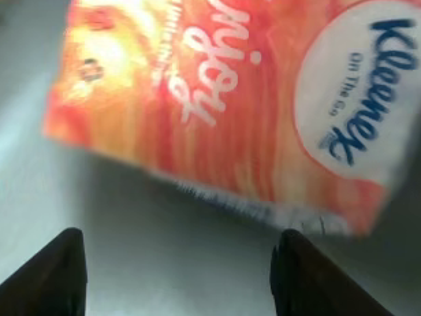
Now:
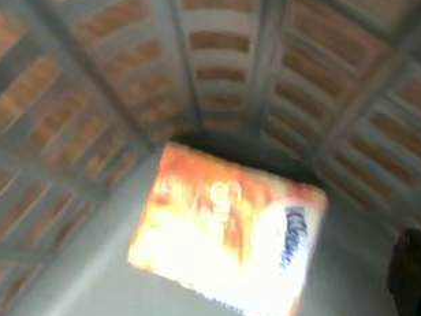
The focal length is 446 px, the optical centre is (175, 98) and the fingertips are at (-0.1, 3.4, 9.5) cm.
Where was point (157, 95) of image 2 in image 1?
out of view
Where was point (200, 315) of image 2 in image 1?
[182, 227]
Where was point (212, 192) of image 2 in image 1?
out of view
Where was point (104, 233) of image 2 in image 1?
out of view
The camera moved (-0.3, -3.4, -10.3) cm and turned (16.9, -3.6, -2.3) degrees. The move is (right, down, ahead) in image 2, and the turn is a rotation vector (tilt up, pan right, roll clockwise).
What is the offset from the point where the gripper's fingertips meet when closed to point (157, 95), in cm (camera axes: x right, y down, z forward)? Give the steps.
Match in image 1: out of view, so can't triangulate
Estimated depth ≈ 17.6 cm
Right of the camera = (x − centre x) × depth ÷ focal length = (157 − 175) × 17.6 ÷ 446 = -0.7 cm
Down from the camera = (y − centre y) × depth ÷ focal length = (95 − 98) × 17.6 ÷ 446 = -0.1 cm
From the fingertips = (right, down, depth) − fingertips = (-0.7, -0.1, 17.6) − (-0.1, 3.4, 9.5) = (-0.6, -3.5, 8.1) cm
Would the fingertips close on that exact spot? no
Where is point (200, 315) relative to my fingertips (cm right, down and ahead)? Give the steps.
Match in image 1: (182, 227)
Lens distortion: small
Corrected for the turn = (182, 227) rotated by (-16.9, 3.6, 2.3) degrees = (204, 389)
Parallax in y = 389 − 315 = 74 px
Pixels from centre = 389 − 98 = 291 px
Depth = (focal length × move down − pixels from centre × move ahead) ÷ parallax = (446 × (-3.4) − 291 × (-10.3)) ÷ 74 = (-1516.4 − (-2997.3)) ÷ 74 = 1480.9 ÷ 74 = 20.0 cm
Right of the camera = (x − centre x) × depth ÷ focal length = (200 − 175) × 20.0 ÷ 446 = 1.1 cm
Down from the camera = (y − centre y) × depth ÷ focal length = (315 − 98) × 20.0 ÷ 446 = 9.7 cm
From the fingertips = (right, down, depth) − fingertips = (1.1, 9.7, 20.0) − (-0.1, 3.4, 9.5) = (1.2, 6.3, 10.5) cm
Would the fingertips close on that exact spot? no
